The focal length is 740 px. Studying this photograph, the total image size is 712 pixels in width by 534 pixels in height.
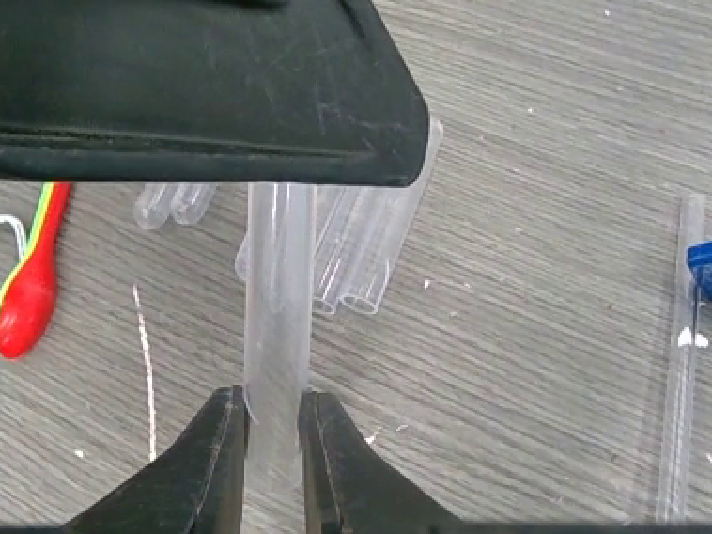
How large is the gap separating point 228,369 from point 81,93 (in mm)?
166

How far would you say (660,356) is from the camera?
23.7 centimetres

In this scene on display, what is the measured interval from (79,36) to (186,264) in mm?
178

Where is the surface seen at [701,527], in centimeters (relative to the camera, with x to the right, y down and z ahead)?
(1.6, 1.2, 3.6)

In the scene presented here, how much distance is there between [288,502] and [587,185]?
147mm

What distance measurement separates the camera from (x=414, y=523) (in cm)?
7.9

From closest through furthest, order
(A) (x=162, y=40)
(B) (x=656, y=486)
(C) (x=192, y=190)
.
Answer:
1. (A) (x=162, y=40)
2. (B) (x=656, y=486)
3. (C) (x=192, y=190)

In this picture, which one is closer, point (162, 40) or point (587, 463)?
point (162, 40)

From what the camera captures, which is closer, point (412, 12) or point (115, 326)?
point (115, 326)

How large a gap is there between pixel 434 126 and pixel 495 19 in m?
0.056

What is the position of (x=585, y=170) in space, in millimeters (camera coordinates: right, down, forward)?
(79, -33, 267)

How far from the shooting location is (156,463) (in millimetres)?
99

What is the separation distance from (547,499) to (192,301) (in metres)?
0.131

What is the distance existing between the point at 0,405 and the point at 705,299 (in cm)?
23.5

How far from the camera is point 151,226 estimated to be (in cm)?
26.4

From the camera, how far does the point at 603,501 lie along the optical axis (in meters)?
0.219

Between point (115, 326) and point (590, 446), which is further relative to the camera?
point (115, 326)

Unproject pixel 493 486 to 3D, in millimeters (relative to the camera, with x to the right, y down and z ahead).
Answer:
(41, 66, 222)

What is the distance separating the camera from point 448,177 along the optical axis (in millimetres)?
268

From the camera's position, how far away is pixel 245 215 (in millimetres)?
266

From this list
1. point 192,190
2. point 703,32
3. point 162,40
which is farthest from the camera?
point 703,32

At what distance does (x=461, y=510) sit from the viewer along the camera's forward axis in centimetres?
22.0

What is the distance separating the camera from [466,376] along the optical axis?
23.7cm
